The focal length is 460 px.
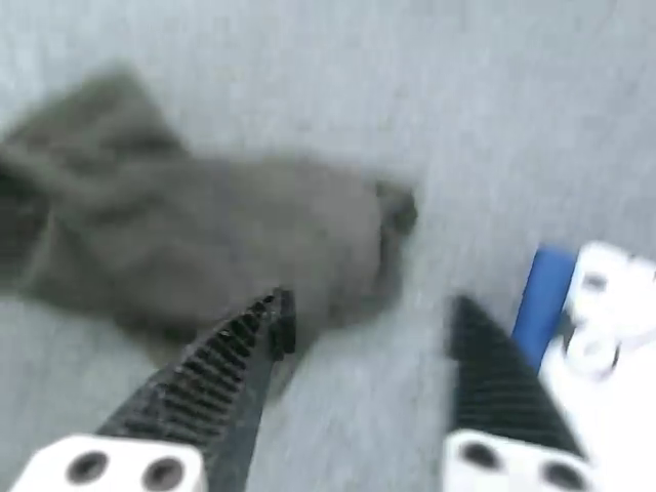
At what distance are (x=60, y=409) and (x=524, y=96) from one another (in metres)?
0.313

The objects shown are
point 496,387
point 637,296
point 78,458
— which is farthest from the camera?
point 637,296

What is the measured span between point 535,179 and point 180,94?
213 millimetres

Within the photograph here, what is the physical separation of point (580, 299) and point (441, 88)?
141 millimetres

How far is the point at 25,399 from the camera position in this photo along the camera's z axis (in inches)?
9.56

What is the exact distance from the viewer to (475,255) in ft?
0.870

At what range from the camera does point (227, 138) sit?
0.268 m

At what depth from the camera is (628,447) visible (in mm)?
217

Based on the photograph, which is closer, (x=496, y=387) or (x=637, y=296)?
(x=496, y=387)

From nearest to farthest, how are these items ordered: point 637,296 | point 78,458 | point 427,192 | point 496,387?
point 78,458 < point 496,387 < point 637,296 < point 427,192

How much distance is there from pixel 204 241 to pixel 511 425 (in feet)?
0.666

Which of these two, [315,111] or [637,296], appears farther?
[315,111]

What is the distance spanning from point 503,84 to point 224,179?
0.176m

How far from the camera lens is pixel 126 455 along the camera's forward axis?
0.239 feet

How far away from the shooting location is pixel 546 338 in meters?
0.234

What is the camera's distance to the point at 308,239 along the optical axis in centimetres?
26.1

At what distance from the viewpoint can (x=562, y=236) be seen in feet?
0.887

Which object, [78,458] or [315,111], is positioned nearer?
[78,458]

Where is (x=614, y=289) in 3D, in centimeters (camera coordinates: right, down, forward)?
(14.2, 2.3, 22.8)

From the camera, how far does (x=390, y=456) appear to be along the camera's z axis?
246 millimetres

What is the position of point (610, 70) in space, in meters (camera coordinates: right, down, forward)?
(0.177, -0.106, 0.287)

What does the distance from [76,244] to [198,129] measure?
91 mm

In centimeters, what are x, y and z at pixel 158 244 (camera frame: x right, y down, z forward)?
(-8.9, 0.1, 25.4)
